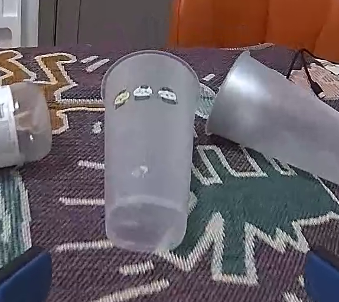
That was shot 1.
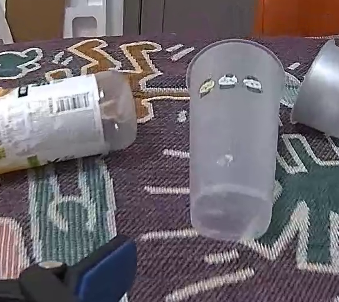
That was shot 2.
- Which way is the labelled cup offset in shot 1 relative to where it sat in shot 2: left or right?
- Left
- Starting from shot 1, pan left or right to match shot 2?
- Left
